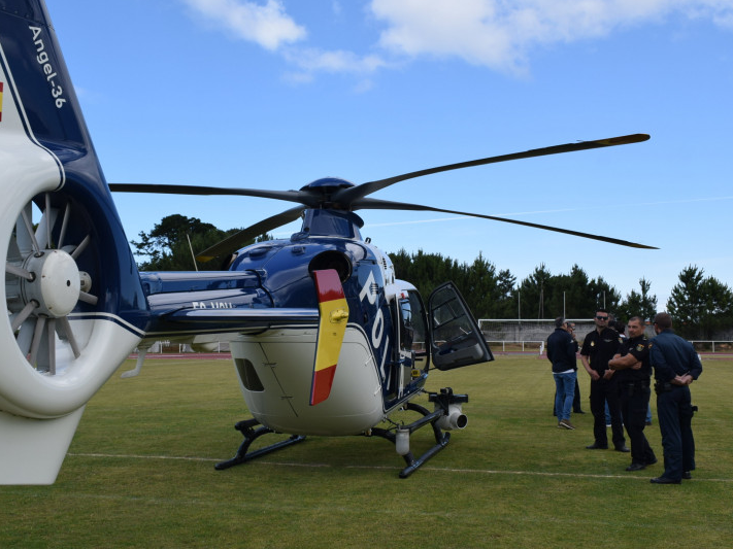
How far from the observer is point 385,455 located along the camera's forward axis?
9.01 meters

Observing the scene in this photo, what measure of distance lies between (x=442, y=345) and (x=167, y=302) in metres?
4.91

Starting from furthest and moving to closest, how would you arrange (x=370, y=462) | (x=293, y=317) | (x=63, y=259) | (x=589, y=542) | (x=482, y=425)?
(x=482, y=425) → (x=370, y=462) → (x=293, y=317) → (x=589, y=542) → (x=63, y=259)

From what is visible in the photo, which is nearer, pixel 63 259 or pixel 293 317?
pixel 63 259

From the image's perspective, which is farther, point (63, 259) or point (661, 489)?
point (661, 489)

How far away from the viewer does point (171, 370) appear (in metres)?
23.9

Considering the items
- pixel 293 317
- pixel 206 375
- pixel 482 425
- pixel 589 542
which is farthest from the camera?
pixel 206 375

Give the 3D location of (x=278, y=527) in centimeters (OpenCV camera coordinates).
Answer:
(-73, 212, 585)

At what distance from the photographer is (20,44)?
4011mm

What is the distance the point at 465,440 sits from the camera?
1000cm

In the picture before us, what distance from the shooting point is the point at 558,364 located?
11372 millimetres

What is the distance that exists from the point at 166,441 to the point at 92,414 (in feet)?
11.8

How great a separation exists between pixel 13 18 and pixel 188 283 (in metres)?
2.51

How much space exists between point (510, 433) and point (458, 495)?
3948mm

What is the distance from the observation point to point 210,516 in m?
6.21

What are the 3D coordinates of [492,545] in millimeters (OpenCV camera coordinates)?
(951, 2052, 5338)

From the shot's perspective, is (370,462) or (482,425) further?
(482,425)

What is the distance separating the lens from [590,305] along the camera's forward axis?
68.3m

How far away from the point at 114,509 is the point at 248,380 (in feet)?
6.23

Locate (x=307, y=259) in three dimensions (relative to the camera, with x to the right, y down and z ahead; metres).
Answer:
(-0.62, -0.16, 7.29)

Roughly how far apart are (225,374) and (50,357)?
18.3 meters

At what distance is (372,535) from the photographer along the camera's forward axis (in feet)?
18.5

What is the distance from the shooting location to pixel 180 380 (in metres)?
19.8
